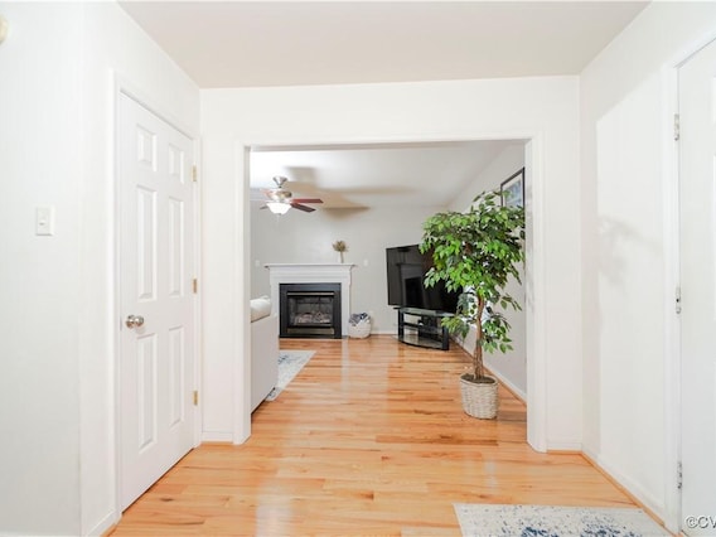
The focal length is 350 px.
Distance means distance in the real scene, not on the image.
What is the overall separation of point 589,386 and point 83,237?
9.16 ft

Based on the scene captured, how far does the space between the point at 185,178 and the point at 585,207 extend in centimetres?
251

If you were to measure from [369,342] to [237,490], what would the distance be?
4241 mm

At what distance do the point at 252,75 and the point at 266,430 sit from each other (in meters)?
2.44

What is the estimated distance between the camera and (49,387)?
1.43m

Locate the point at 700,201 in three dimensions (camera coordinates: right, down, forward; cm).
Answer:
(140, -28, 142)

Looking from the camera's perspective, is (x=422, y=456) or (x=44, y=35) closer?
(x=44, y=35)

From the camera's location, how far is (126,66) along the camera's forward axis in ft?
5.63

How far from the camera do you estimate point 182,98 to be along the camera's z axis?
7.19 ft

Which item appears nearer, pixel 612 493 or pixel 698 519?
pixel 698 519

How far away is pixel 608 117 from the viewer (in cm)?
197

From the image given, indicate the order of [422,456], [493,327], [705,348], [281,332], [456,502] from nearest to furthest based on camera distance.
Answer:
[705,348], [456,502], [422,456], [493,327], [281,332]

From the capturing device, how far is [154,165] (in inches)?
74.9

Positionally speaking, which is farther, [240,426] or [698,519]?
[240,426]

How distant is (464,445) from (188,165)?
2.56m

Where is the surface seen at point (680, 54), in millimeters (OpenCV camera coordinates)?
(1375, -912, 1487)

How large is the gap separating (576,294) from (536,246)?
0.40 meters

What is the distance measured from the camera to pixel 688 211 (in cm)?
148

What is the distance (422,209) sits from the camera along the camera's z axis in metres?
6.73

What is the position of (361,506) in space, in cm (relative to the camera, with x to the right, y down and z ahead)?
(2, 117, 173)

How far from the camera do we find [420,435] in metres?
2.48

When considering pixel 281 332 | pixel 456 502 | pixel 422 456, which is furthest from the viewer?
pixel 281 332

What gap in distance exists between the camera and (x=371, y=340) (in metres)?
6.13
